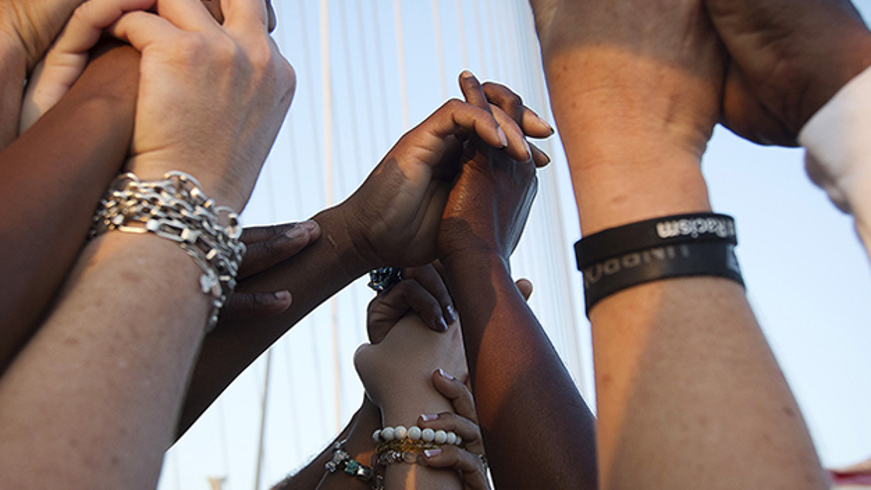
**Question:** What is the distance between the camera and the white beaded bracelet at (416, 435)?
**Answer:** 71.4 centimetres

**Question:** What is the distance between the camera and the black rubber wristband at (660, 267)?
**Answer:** 35.7 centimetres

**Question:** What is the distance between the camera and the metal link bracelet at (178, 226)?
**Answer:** 39.1 centimetres

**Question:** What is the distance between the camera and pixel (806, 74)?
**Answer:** 38.5 centimetres

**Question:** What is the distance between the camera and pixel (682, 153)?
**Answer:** 40.1 centimetres

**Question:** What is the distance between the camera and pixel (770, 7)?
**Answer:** 40.0 centimetres

